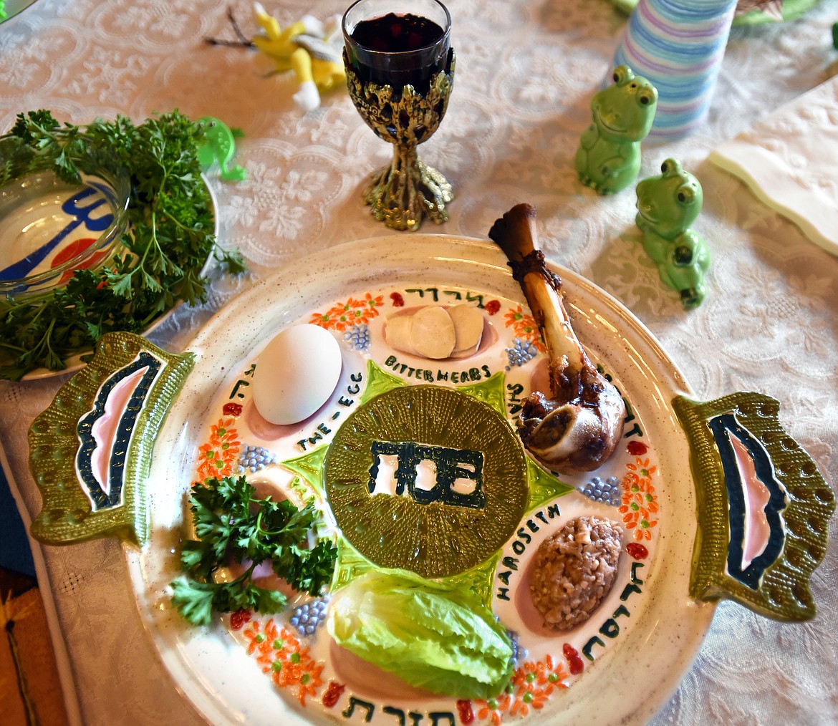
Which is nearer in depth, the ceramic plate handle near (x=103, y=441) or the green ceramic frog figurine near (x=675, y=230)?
The nearer to the camera, of the ceramic plate handle near (x=103, y=441) and the green ceramic frog figurine near (x=675, y=230), is the ceramic plate handle.
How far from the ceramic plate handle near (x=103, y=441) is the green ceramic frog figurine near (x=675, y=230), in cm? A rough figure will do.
In the real scene, the green ceramic frog figurine near (x=675, y=230) and the ceramic plate handle near (x=103, y=441) are separated by 33 centimeters, point to point.
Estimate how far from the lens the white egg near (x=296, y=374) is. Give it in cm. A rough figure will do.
From the viewpoint of this photo, the white egg near (x=296, y=374) is 45 centimeters away.
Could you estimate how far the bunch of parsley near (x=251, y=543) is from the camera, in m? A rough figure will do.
The bunch of parsley near (x=251, y=543) sits 0.40 meters from the camera.
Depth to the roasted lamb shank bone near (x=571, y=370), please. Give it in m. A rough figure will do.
The roasted lamb shank bone near (x=571, y=370) sits 0.45 meters from the camera.
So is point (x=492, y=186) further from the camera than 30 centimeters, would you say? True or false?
True
